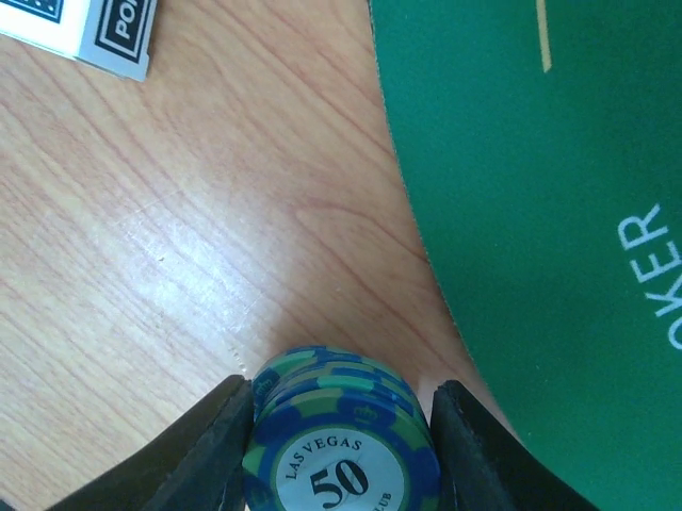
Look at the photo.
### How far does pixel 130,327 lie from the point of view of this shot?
~11.0 centimetres

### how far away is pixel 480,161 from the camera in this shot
~9.5 centimetres

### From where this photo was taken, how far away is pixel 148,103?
~9.9 centimetres

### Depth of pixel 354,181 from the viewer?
~9.9 centimetres

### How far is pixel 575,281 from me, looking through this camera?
~9.9 centimetres

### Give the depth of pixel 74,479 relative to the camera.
~12.1 centimetres

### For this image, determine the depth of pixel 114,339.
~11.1 centimetres

